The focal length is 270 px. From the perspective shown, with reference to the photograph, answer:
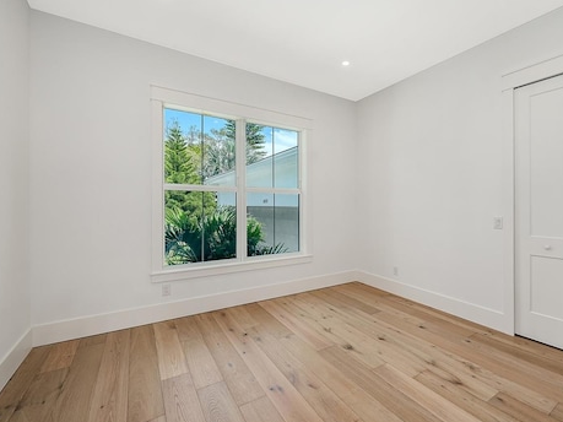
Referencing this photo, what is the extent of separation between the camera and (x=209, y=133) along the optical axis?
11.1 feet

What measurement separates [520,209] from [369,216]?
1.94 meters

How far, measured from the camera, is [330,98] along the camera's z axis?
3923mm

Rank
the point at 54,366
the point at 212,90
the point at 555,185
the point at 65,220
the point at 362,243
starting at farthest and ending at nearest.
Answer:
the point at 362,243, the point at 212,90, the point at 65,220, the point at 54,366, the point at 555,185

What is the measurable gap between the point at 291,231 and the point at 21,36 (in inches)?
119

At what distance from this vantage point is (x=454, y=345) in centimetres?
209

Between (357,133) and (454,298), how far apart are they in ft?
8.79

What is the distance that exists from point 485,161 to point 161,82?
3358 millimetres

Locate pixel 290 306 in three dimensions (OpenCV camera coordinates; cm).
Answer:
(14, 111, 322)

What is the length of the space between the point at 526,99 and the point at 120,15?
3612 millimetres

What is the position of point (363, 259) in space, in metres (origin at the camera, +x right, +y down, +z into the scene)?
(1.29, 0.74, 4.01)

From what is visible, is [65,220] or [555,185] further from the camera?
[65,220]

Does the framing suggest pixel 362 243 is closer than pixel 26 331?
No

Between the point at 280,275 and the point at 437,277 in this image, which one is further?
the point at 280,275

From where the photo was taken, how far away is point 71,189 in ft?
8.92

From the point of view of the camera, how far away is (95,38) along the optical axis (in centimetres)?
280

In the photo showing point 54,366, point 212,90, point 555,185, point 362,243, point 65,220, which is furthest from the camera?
point 362,243

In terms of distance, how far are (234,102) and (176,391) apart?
2833mm

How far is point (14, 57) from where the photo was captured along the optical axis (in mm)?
2326

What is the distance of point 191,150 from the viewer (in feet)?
10.8

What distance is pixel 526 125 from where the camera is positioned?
2.09 metres

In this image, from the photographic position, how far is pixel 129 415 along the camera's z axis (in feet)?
5.57

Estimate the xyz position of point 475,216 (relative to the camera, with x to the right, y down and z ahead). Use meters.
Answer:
(1.99, 0.05, 2.48)
